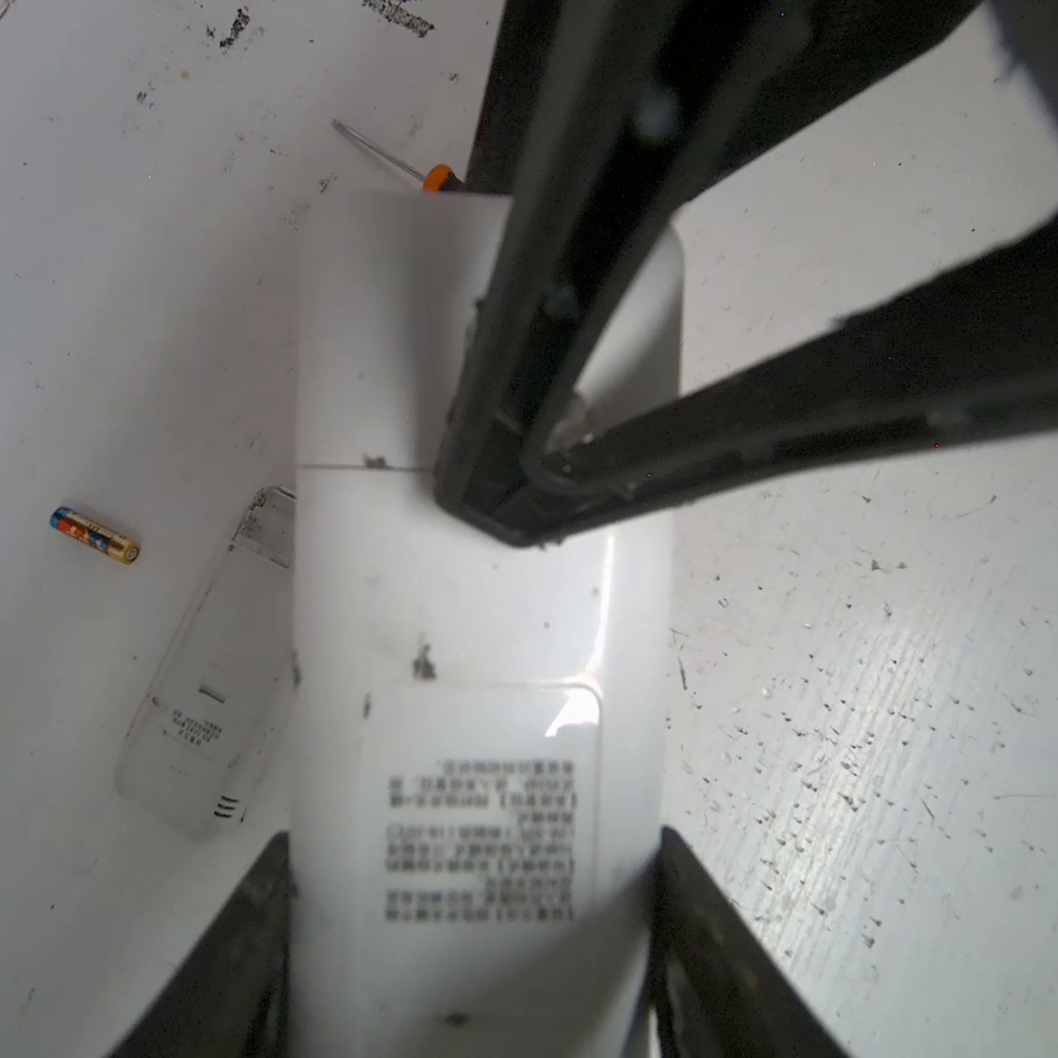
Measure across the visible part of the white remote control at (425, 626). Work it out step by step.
True size ≈ 5.2 cm
Endpoints: (294, 625), (667, 628)
Apparent size = √((667 - 294)² + (628 - 625)²) = 373 px
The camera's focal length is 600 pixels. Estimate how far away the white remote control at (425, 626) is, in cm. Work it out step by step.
Distance from the camera = focal length · true size / apparent size = 600 · 5.2 / 373 = 8.4 cm
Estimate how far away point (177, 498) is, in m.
0.276
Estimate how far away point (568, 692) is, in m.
0.081
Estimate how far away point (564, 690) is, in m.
0.081
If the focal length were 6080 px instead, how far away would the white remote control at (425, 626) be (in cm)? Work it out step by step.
Distance from the camera = focal length · true size / apparent size = 6080 · 5.2 / 373 = 84.8 cm
